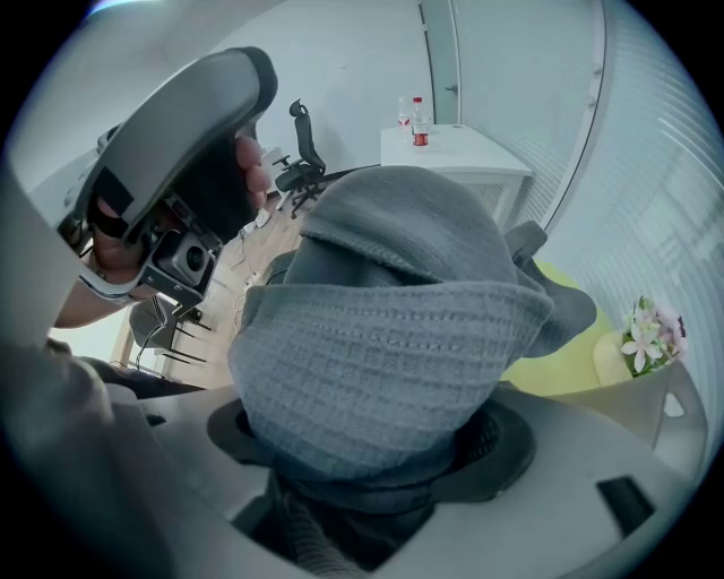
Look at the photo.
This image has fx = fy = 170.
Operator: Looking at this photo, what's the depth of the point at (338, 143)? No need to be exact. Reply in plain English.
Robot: The range from the camera to the point at (338, 143) is 1.8 m.
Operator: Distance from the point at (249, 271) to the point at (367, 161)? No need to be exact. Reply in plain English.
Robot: The distance separating the point at (367, 161) and the point at (249, 271) is roughly 2.1 m.
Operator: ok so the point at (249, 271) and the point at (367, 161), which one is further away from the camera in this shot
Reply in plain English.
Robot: Of the two, the point at (249, 271) and the point at (367, 161), the farther is the point at (367, 161).
